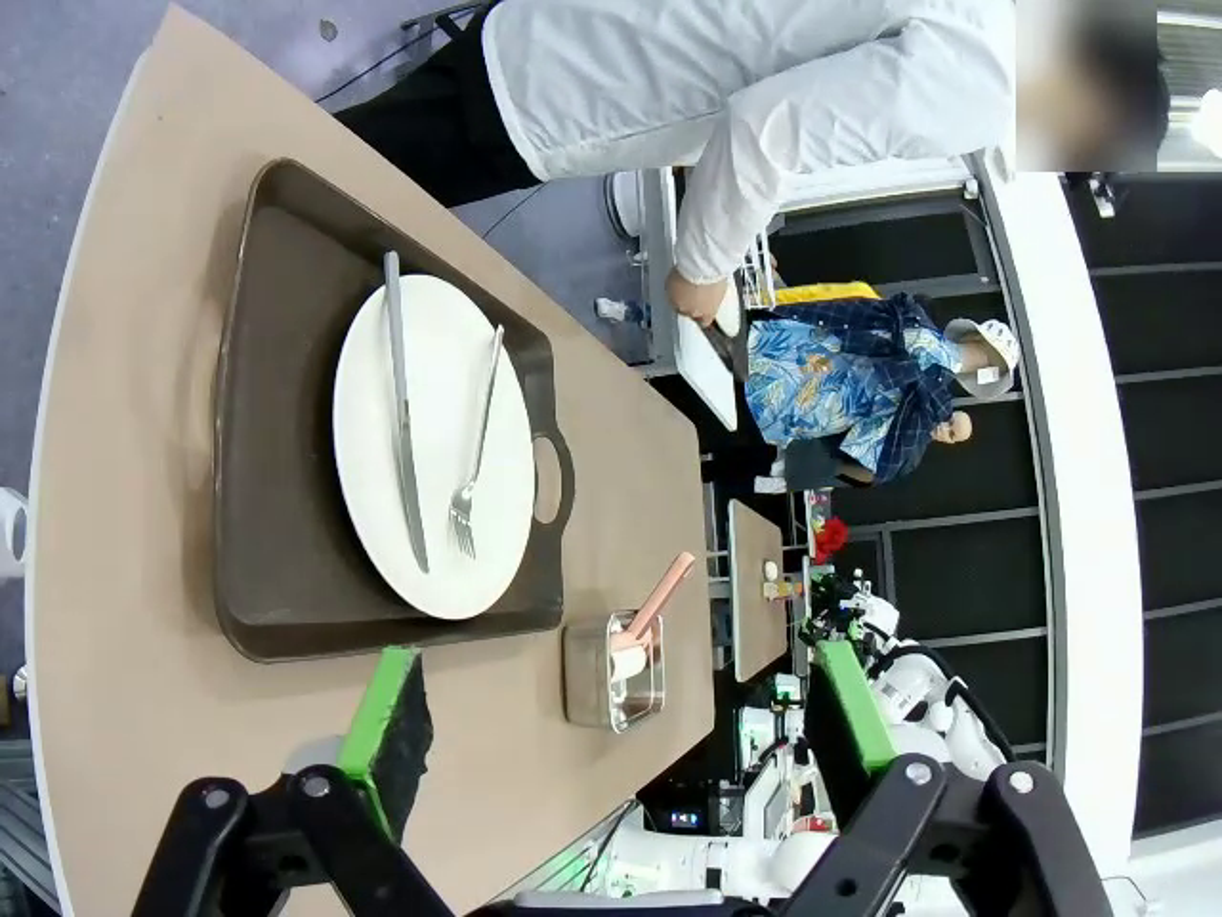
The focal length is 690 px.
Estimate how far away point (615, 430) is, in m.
0.908
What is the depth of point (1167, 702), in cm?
318.9
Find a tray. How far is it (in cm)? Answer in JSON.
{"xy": [302, 593], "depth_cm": 37.8}
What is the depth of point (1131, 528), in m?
3.487
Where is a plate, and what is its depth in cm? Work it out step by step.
Location: (447, 333)
Edges: (405, 278), (462, 617)
Apparent size = √((462 - 405)² + (617 - 278)²) = 344 px
Actual size ≈ 24.9 cm
Distance = focal length × actual size / apparent size = 690 × 24.9 / 344 = 49.9 cm
